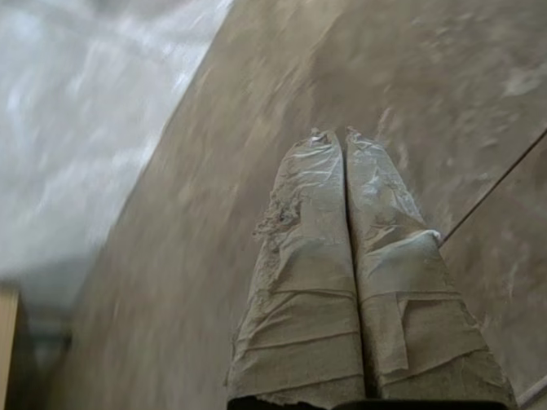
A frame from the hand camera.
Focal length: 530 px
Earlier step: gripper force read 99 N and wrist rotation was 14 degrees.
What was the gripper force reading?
99 N

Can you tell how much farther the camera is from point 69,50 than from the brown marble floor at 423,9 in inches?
~10.6 inches

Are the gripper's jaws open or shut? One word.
Shut

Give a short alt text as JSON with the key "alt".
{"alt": "Two worn, tape-wrapped gripper fingers over a mottled surface"}

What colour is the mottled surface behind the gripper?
Greyish brown

